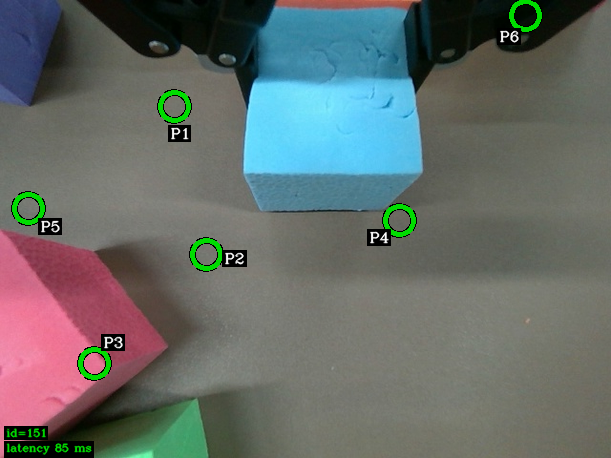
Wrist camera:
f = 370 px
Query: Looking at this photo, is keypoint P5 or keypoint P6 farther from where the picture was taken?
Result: Keypoint P5 lies farther out.
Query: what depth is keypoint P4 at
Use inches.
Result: I'd say 7.5 in.
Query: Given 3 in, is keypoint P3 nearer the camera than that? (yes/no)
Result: No
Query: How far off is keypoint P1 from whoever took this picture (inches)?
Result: Looks like 7.7 in.
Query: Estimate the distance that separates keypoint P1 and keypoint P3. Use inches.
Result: It comes to 5.3 in.
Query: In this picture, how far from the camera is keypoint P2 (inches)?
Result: Roughly 7.1 in.
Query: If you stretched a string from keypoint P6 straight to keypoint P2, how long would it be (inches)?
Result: I get 6.0 in.
